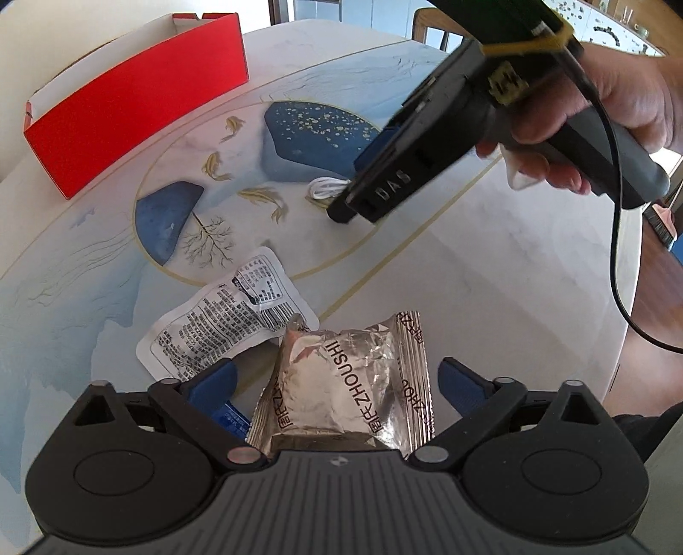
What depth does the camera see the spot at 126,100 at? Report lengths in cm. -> Somewhere near 24.3 cm.
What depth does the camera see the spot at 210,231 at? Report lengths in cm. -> Somewhere near 22.7 cm.
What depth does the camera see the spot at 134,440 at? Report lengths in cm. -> Somewhere near 5.5 cm.
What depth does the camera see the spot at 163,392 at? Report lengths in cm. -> Somewhere near 8.1 cm.
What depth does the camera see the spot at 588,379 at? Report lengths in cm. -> Somewhere near 16.4 cm.
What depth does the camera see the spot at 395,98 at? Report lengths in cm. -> Somewhere near 32.7 cm.
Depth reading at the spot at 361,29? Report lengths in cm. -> 48.8 cm or so.
